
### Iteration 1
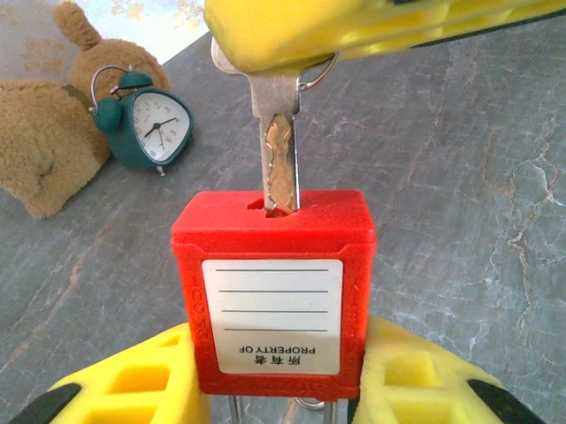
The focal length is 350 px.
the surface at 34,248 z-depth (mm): 391

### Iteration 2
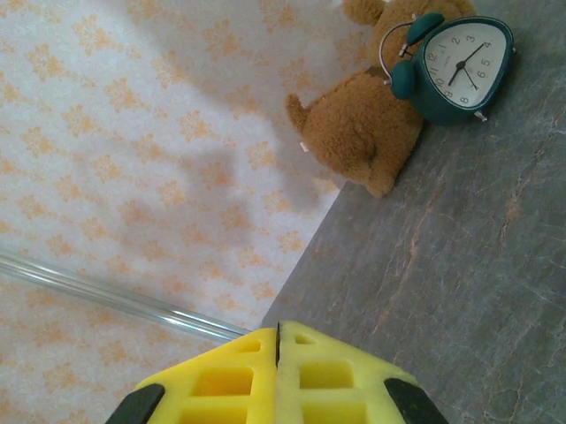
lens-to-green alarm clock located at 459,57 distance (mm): 312
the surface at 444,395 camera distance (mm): 251
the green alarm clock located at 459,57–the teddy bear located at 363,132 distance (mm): 123

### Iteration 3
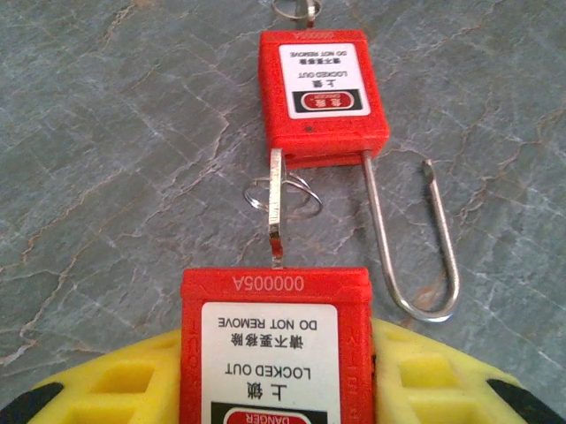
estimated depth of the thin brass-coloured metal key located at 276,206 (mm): 83
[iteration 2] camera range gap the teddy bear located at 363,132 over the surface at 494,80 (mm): 99
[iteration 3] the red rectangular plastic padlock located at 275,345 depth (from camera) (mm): 64
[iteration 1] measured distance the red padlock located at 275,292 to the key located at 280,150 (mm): 28
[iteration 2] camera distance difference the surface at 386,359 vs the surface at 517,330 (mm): 109
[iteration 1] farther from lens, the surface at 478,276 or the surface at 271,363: surface at 478,276
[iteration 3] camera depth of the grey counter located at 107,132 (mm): 125
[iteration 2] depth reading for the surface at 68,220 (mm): 688
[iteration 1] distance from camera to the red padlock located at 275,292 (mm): 68
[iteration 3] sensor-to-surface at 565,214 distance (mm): 130
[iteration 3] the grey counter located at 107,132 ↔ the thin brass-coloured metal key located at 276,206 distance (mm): 80
